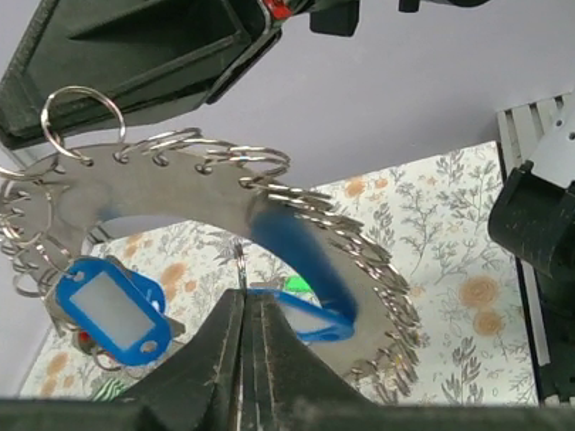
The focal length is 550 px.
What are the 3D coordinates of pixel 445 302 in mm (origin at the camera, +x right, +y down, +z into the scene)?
(164, 92, 585)

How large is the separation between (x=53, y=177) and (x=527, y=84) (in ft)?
2.337

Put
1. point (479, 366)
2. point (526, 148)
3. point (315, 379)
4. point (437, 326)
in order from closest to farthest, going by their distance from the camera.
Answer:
1. point (315, 379)
2. point (479, 366)
3. point (437, 326)
4. point (526, 148)

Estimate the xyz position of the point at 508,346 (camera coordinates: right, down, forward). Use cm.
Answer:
(20.6, 12.2, 52.0)

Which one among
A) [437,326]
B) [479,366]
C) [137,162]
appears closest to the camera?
[137,162]

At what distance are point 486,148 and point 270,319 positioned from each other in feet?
2.205

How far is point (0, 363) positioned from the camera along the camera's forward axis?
2.675 feet

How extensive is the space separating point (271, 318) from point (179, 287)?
712 millimetres

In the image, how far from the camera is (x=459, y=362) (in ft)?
1.740

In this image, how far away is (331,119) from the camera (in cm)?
80.8

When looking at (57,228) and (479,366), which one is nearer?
(57,228)

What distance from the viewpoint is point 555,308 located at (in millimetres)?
508

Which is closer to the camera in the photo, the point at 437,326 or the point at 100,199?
the point at 100,199

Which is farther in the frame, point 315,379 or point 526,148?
point 526,148

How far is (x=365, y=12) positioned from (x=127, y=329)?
2.022 ft

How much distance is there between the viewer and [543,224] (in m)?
0.428

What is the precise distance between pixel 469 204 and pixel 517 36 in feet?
0.713

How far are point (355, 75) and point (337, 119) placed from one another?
0.242ft

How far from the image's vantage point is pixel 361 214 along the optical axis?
740mm

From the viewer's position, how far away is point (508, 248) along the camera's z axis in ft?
1.521

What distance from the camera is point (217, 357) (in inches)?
3.65

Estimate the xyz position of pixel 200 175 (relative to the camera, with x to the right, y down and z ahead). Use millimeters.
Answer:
(-23, -11, 148)

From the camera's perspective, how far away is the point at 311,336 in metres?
0.157
